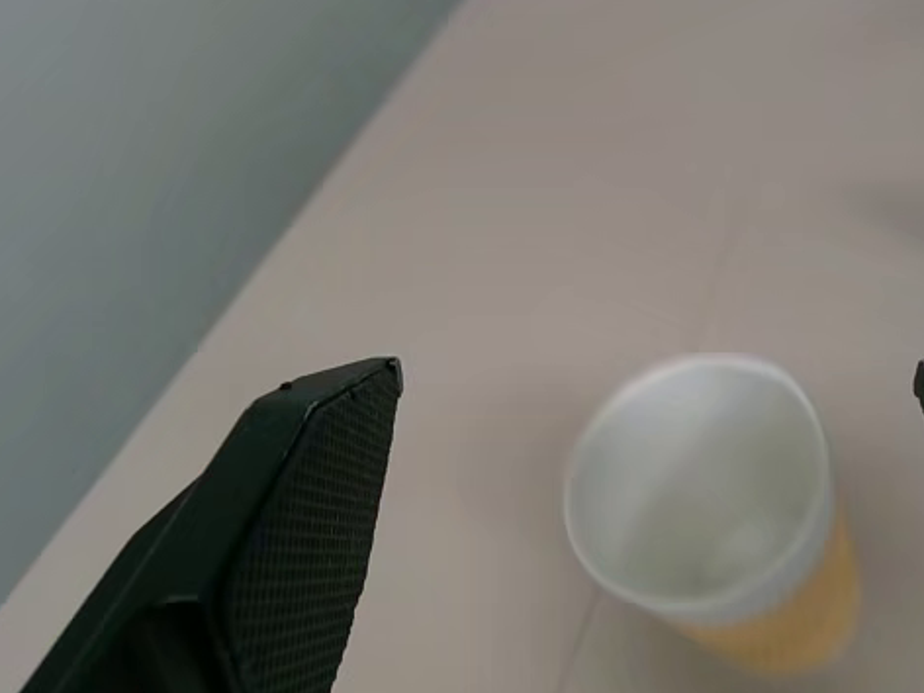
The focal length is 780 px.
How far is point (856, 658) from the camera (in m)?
0.226
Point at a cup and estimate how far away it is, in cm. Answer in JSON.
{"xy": [701, 508], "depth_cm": 23.8}
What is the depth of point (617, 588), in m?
0.189
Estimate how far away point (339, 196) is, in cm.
59.7
